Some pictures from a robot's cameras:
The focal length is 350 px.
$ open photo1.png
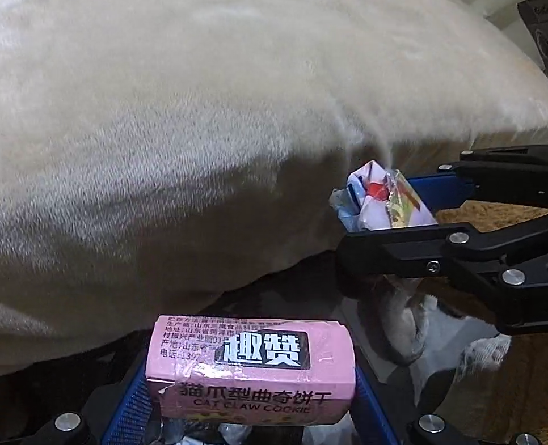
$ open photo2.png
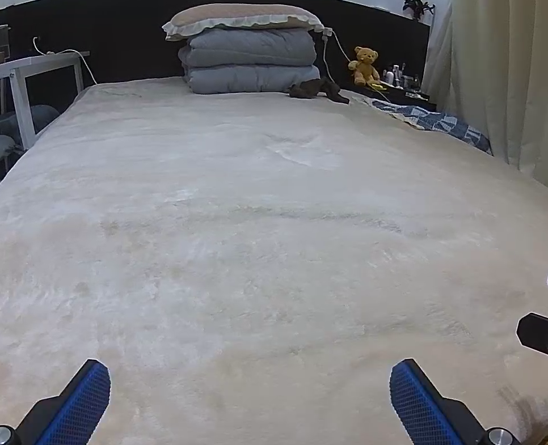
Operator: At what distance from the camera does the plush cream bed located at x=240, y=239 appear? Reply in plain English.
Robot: It's about 0.389 m away.
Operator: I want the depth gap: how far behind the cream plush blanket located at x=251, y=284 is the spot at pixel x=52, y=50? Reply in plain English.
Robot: Roughly 1.126 m.
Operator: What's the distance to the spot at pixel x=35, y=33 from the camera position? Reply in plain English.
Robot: That's 1.372 m.
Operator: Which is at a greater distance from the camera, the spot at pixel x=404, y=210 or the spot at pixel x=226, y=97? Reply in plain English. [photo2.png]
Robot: My answer is the spot at pixel x=226, y=97.
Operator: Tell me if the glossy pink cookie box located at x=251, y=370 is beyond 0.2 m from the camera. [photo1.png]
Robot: No
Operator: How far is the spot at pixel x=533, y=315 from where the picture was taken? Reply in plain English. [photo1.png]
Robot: 0.080 m from the camera.
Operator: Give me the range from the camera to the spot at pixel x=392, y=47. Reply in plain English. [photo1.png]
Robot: Depth: 0.261 m.
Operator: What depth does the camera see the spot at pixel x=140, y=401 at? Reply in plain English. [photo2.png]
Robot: The camera is 0.204 m from the spot at pixel x=140, y=401.
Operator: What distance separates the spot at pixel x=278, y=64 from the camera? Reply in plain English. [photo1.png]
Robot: 0.180 m, roughly.
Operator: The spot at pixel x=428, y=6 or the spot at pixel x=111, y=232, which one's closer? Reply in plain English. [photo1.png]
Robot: It's the spot at pixel x=111, y=232.
